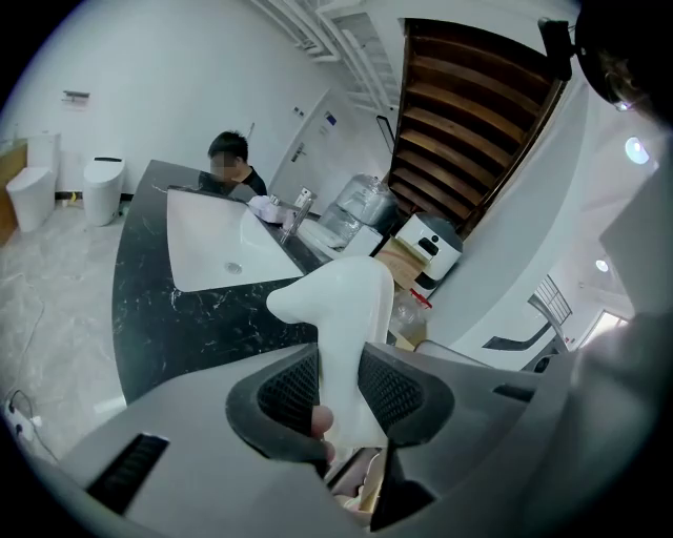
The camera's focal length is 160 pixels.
What depth does the camera see the point at (321,179) at?
Answer: approximately 2.91 metres
Camera distance of the point at (289,184)?
Answer: approximately 2.51 metres
the point at (429,318) vs the point at (278,252), which is further away
Answer: the point at (429,318)
What's the depth to the point at (404,229)?
Answer: approximately 1.27 metres
